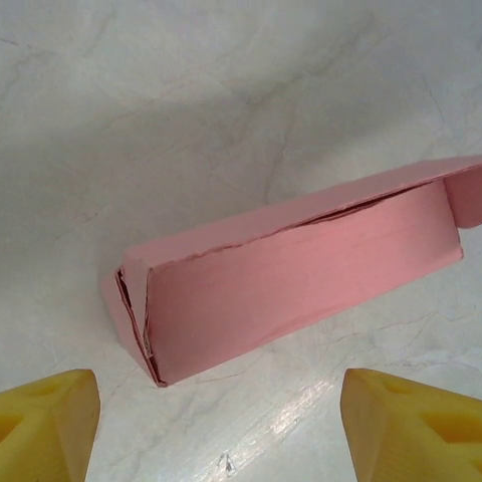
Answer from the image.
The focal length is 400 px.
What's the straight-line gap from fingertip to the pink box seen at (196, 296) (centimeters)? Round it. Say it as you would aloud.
Four centimetres
